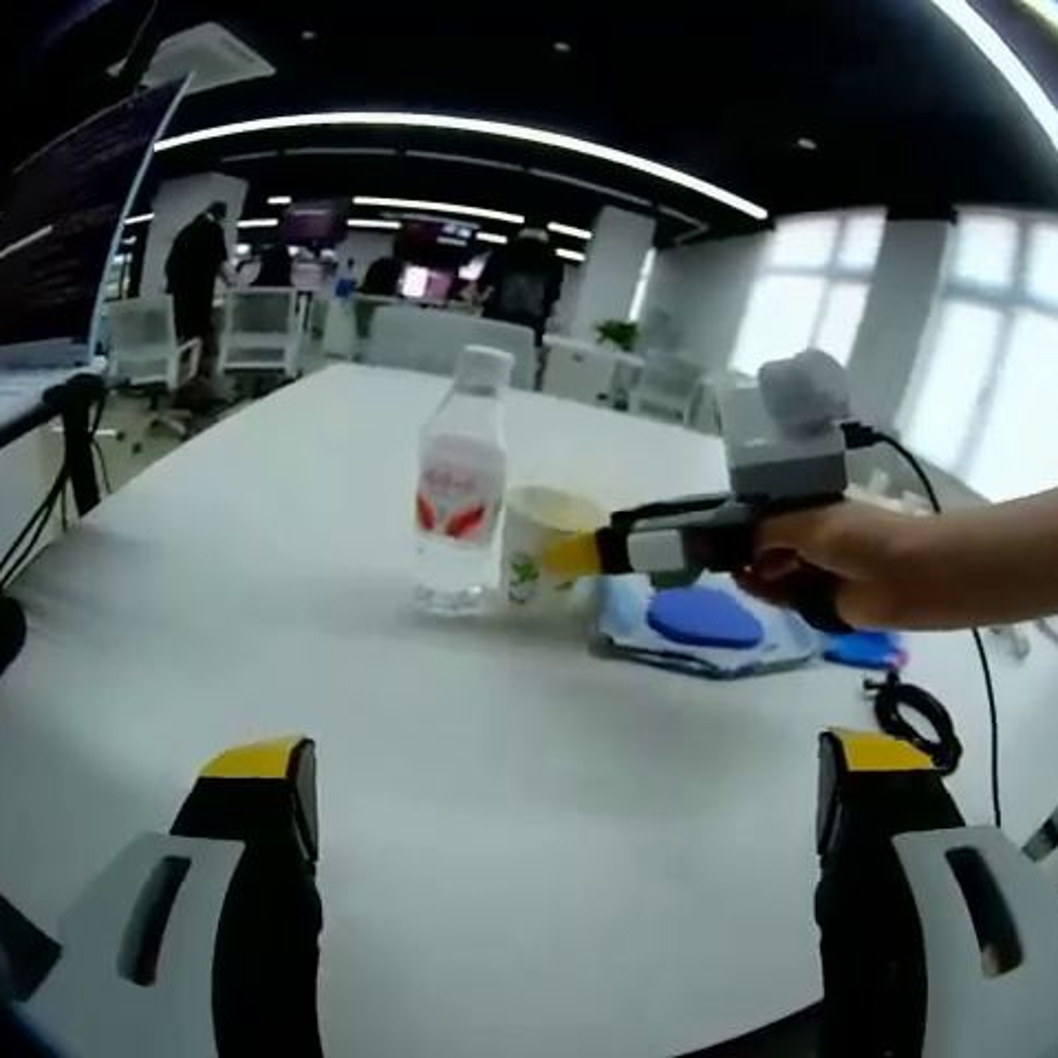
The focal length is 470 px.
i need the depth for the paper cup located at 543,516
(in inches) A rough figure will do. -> 13 inches.
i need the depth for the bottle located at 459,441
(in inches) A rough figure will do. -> 10 inches.
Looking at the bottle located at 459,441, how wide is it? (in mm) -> 51 millimetres.
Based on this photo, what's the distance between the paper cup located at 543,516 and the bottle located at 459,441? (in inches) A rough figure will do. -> 3 inches.
